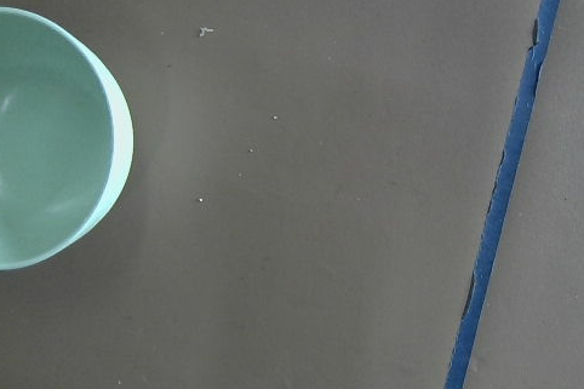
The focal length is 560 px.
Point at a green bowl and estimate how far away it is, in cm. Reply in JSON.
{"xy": [57, 113], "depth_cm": 33.5}
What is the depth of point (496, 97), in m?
0.32
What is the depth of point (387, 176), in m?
0.33
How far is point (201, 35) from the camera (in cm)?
33.5
